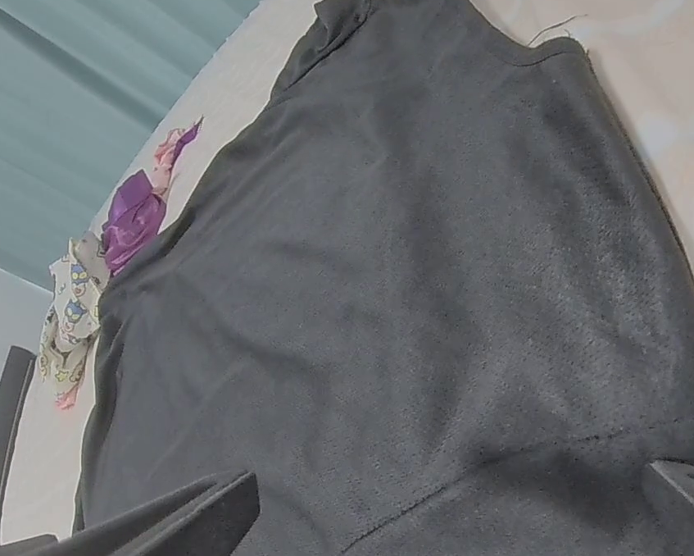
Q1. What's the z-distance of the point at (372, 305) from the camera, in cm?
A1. 18.7

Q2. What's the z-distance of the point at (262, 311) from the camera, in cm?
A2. 26.6

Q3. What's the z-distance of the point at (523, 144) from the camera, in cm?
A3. 14.7

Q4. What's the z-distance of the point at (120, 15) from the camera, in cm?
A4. 145.4

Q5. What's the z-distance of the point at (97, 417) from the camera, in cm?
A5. 45.3

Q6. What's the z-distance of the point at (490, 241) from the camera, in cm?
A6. 14.9

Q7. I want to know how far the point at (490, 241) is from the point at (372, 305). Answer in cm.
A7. 6.1

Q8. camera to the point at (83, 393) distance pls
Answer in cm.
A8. 64.8

